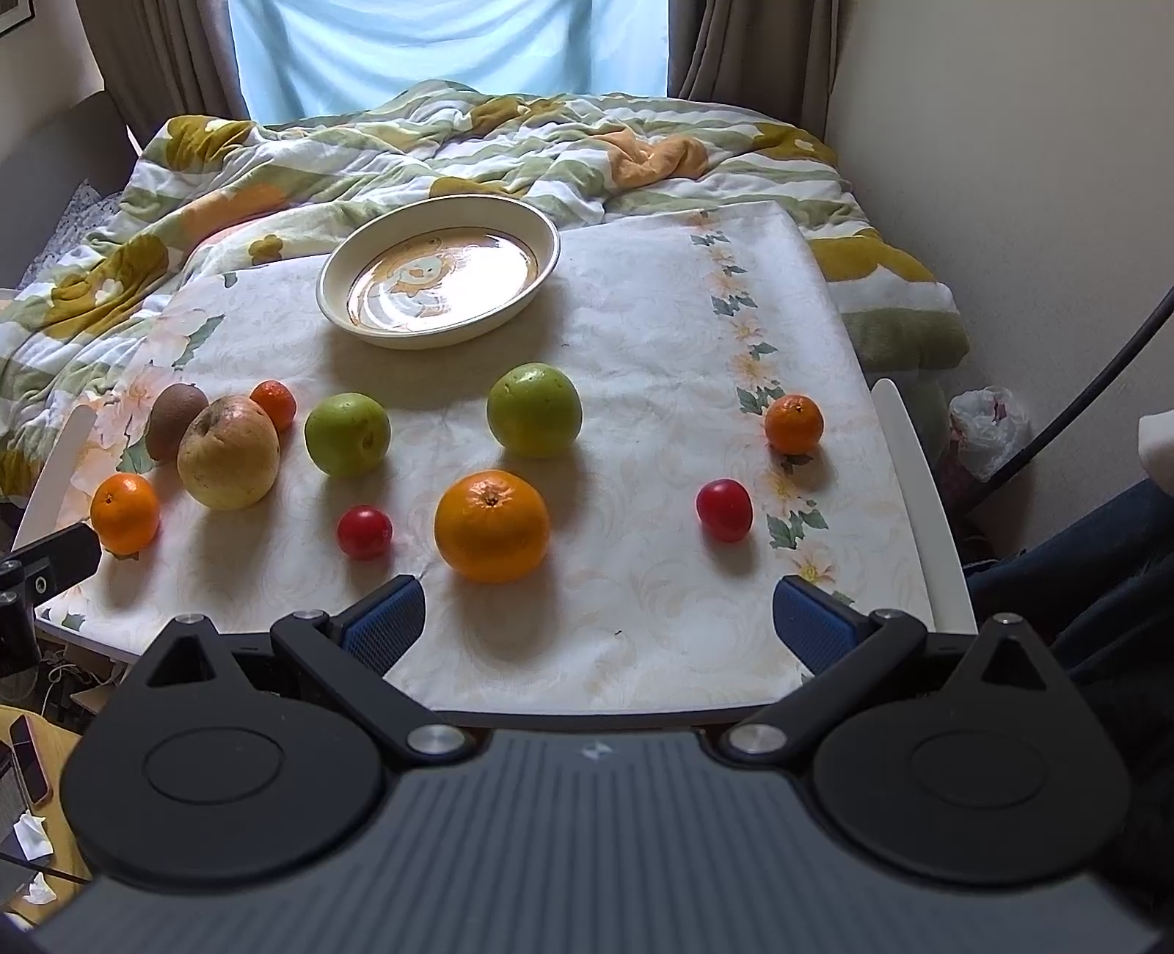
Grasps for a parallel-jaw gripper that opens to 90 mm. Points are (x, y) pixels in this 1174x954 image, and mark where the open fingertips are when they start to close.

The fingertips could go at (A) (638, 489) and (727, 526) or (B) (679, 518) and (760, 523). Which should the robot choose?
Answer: B

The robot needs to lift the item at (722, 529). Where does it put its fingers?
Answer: [[676, 500], [766, 536]]

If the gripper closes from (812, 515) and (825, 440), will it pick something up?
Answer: No

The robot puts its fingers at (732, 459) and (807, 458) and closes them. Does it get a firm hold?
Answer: No

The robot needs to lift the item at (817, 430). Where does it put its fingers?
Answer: [[761, 409], [817, 462]]

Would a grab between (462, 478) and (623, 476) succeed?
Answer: No

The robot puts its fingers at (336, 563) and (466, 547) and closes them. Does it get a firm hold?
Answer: No

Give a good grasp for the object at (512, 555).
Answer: [[423, 561], [566, 514]]

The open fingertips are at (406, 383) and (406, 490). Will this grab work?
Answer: No

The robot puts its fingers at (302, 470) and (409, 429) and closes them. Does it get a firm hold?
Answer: Yes

